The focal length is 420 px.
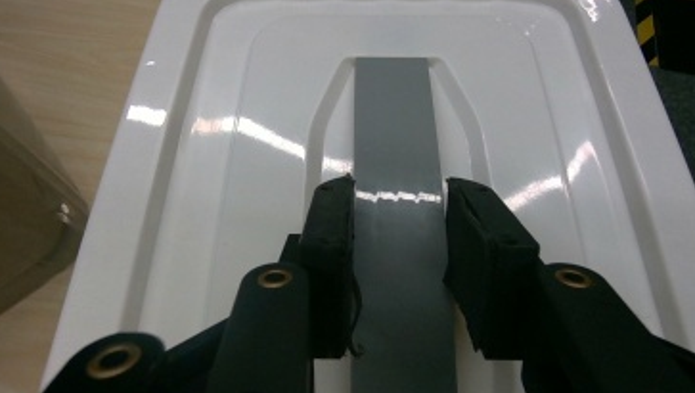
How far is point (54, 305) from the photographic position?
0.217m

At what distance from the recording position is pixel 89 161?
0.253 metres

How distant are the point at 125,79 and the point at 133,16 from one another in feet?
0.201

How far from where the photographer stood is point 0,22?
0.305m

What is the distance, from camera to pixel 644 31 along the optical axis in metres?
1.139

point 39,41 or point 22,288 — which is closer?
point 22,288

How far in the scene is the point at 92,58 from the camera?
0.289m

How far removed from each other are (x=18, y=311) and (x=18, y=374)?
0.031 meters

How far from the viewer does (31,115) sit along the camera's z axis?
10.56 inches

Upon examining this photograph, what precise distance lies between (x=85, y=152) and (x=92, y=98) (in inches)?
1.64

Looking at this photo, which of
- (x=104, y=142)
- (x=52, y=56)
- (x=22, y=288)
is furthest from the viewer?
(x=52, y=56)

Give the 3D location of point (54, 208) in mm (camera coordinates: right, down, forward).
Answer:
(-137, 5, 200)

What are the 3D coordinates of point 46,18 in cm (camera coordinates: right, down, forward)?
(-21.9, -13.0, 30.7)

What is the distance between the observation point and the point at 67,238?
0.216 metres

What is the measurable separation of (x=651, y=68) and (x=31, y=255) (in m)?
1.412

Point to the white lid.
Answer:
(249, 146)

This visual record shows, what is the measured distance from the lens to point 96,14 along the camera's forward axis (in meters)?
0.309

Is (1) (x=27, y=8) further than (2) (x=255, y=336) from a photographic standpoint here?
Yes
